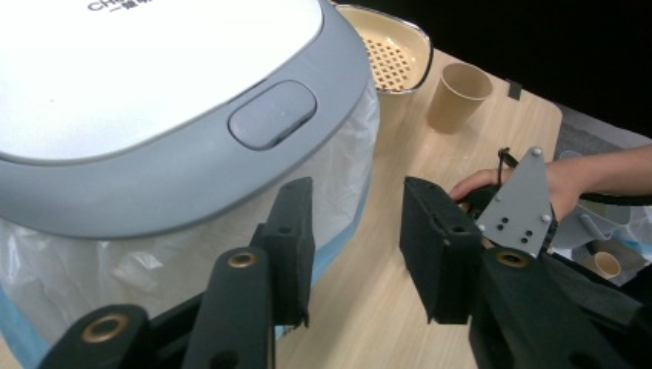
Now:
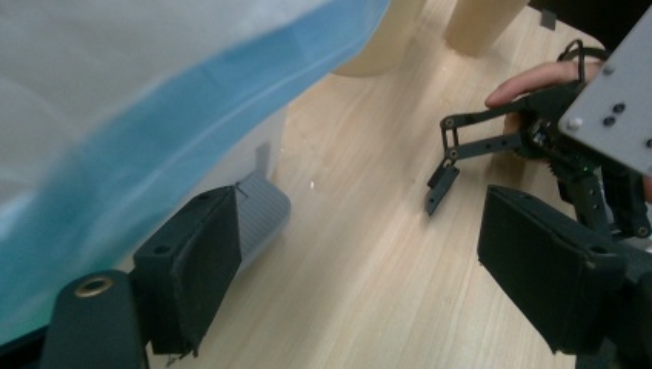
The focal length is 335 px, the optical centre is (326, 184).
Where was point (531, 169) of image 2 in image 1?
hidden
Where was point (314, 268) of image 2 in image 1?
[331, 307]
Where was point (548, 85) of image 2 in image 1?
[481, 186]
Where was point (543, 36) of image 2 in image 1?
[509, 106]
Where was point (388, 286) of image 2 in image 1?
[380, 319]
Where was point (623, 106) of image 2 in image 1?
[507, 219]
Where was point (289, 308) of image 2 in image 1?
[316, 334]
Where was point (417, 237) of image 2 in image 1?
[400, 284]
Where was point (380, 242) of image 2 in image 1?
[375, 288]
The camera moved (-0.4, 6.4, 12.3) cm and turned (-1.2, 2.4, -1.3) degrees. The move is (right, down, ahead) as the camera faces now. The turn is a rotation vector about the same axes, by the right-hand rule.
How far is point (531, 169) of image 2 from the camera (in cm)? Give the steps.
Match in image 1: hidden, so can't triangulate
Estimated depth ~ 30.5 cm
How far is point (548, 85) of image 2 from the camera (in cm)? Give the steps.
Match in image 1: (481, 186)
Lens distortion: small
With the camera's turn undone = (481, 186) rotated by (1.2, -2.4, 1.3) degrees = (464, 182)
Disparity in y = 182 - 85 = 97 px
Pixels from centre = 182 - 184 = -2 px
Depth = (focal length * move down - pixels from centre * move ahead) / disparity = (335 * 6.4 - (-2) * 12.3) / 97 = (2144 - (-24.6)) / 97 = 2168.6 / 97 = 22.4 cm
